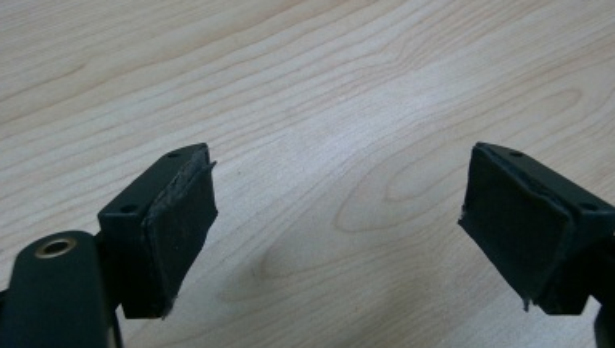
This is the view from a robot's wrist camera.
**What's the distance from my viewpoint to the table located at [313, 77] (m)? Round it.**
I'd estimate 0.16 m.

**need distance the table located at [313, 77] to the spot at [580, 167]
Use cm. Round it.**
About 11 cm.

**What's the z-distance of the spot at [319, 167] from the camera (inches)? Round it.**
5 in.

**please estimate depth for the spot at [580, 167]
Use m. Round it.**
0.13 m or so.

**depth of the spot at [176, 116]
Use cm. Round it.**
Looks like 15 cm.

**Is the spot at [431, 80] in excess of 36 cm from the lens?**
no

